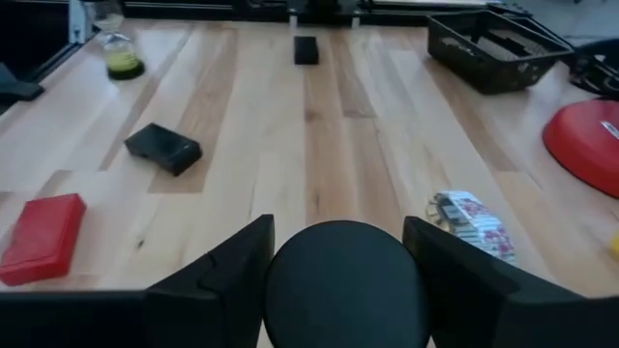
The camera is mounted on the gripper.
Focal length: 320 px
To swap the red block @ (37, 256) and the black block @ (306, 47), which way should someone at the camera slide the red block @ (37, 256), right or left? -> Right
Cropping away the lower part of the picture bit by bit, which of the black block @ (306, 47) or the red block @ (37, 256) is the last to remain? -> The black block
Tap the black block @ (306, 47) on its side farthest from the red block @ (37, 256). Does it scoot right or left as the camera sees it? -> Left
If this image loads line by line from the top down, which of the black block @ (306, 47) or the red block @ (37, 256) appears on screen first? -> The black block
